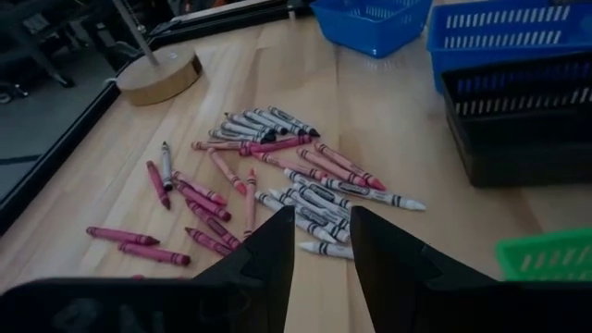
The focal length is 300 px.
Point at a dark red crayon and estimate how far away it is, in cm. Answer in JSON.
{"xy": [163, 255], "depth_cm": 26.0}
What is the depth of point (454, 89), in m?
0.267
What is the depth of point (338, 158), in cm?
29.3
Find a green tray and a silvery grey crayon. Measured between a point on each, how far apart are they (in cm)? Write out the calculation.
Green tray: pixel (549, 257), depth ≈ 15.9 cm
Silvery grey crayon: pixel (395, 200), depth ≈ 24.8 cm
Offset in the image plane ≈ 5.8 cm
Depth offset = 24.8 - 15.9 = 8.9 cm
Distance = √(offset in the image plane² + depth offset²) = √(5.8² + 8.9²) = 10.6 cm
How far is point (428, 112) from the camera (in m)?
0.319
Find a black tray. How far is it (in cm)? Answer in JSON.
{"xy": [519, 102], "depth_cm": 26.6}
